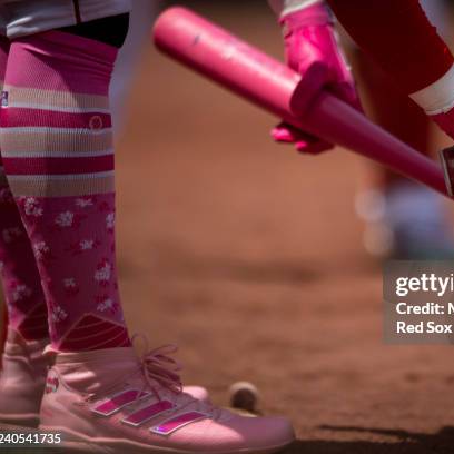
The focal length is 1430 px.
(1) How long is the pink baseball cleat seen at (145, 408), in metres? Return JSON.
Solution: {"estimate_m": 0.30}
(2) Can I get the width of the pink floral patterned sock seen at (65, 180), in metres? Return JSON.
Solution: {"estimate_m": 0.12}
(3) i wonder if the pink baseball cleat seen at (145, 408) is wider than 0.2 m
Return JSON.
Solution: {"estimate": false}
